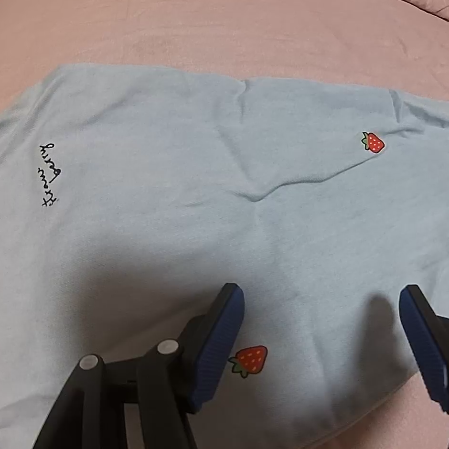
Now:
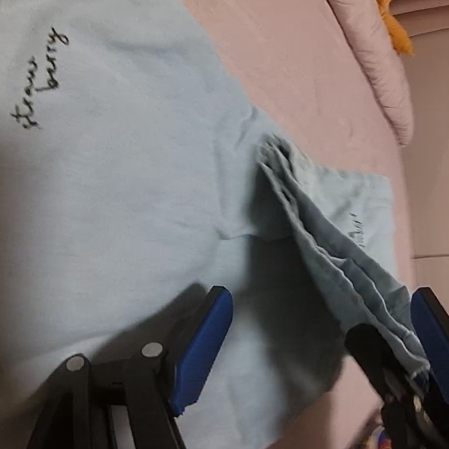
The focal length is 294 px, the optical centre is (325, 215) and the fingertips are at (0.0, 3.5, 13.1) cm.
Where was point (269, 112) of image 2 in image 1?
[278, 74]
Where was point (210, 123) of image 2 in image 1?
[205, 117]
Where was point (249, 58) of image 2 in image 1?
[227, 51]
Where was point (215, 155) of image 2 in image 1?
[221, 136]
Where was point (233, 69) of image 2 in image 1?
[211, 68]
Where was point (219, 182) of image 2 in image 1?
[234, 155]
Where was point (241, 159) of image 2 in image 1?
[250, 125]
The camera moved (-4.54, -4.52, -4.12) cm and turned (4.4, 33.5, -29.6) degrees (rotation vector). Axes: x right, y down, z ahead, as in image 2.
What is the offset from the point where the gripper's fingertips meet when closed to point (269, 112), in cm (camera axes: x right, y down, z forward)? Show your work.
In image 1: (278, 74)
Lens distortion: large, but it has little effect on this depth
Corrected for the turn = (278, 74) rotated by (-4.4, -33.5, 29.6) degrees = (172, 19)
Disparity in x = 172 − 269 = -97 px
Pixels from centre = 172 − 325 = -153 px
Depth = (focal length × move right − pixels from centre × move ahead) ÷ disparity = (294 × (-4.54) − (-153) × (-4.12)) ÷ (-97) = (-1334.76 − 630.36) ÷ (-97) = -1965.12 ÷ (-97) = 20.3 cm
Right of the camera ≈ -4.1 cm
Down from the camera ≈ -7.5 cm
From the fingertips = (right, down, depth) − fingertips = (-4.1, -7.5, 20.3) − (0.0, 3.5, 13.1) = (-4.1, -11.0, 7.2) cm
Is that point where the fingertips would close? no
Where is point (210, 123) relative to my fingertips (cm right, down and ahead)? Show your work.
In image 1: (205, 117)
Lens distortion: large, but it has little effect on this depth
Corrected for the turn = (205, 117) rotated by (-4.4, -33.5, 29.6) degrees = (36, -22)
Disparity in x = 36 − 210 = -174 px
Pixels from centre = 36 − 325 = -289 px
Depth = (focal length × move right − pixels from centre × move ahead) ÷ disparity = (294 × (-4.54) − (-289) × (-4.12)) ÷ (-174) = (-1334.76 − 1190.68) ÷ (-174) = -2525.44 ÷ (-174) = 14.5 cm
Right of the camera ≈ -6.2 cm
Down from the camera ≈ -5.0 cm
From the fingertips = (right, down, depth) − fingertips = (-6.2, -5.0, 14.5) − (0.0, 3.5, 13.1) = (-6.2, -8.5, 1.4) cm
Is that point where the fingertips would close? no
